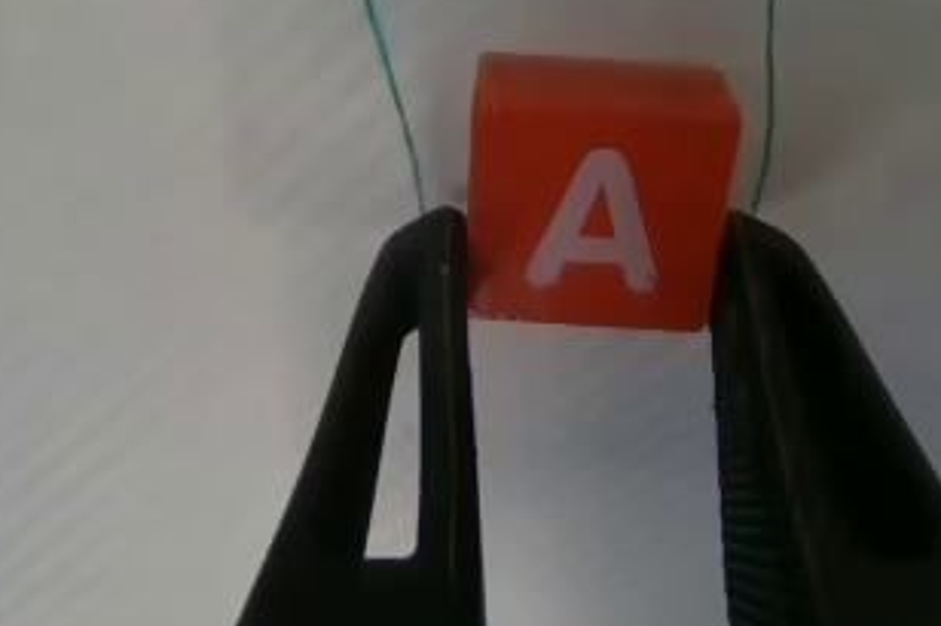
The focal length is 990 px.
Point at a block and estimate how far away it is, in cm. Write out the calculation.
Location: (600, 135)
Endpoints: (592, 325), (610, 63)
Apparent span = sqrt((610 - 592)^2 + (325 - 63)^2) = 263 px
Physical span: about 3.0 cm
Depth = focal length * physical span / apparent span = 990 * 3.0 / 263 = 11.3 cm
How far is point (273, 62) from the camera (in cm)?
12.0
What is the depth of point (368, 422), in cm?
9.5
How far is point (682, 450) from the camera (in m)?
0.15
